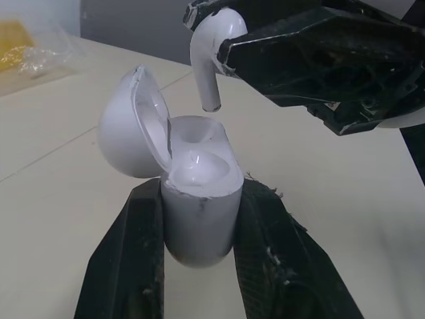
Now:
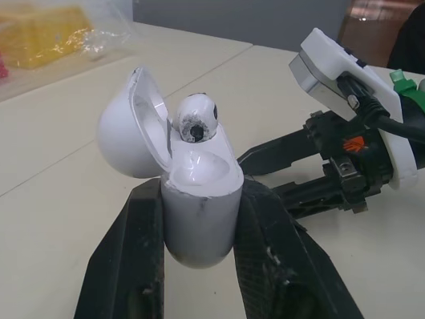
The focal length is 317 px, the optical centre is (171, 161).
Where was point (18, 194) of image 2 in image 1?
out of view
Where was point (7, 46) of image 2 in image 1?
out of view
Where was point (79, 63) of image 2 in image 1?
[17, 81]
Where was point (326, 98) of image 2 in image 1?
moved
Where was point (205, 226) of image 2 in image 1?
on the gripper
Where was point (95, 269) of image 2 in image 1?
on the gripper
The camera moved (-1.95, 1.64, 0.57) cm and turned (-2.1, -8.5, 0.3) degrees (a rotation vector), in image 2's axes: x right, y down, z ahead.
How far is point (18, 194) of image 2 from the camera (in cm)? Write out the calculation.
Match in image 1: out of view, so can't triangulate
Estimated depth: about 25.4 cm
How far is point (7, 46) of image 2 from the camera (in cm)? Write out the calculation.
Match in image 1: out of view, so can't triangulate
Estimated depth: about 44.8 cm
